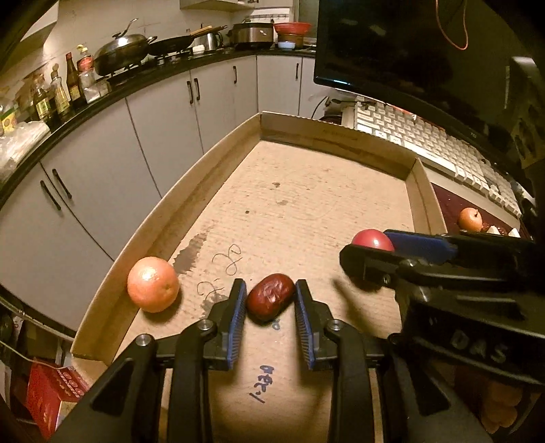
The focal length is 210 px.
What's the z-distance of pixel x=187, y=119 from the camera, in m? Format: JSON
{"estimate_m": 0.835}
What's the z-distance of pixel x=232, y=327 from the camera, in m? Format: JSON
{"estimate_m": 0.078}
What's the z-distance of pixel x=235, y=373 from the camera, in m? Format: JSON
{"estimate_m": 0.092}
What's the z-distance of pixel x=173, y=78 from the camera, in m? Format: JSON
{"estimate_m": 0.634}
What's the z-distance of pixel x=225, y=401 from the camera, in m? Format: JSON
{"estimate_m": 0.082}
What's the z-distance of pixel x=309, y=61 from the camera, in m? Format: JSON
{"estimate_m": 1.053}
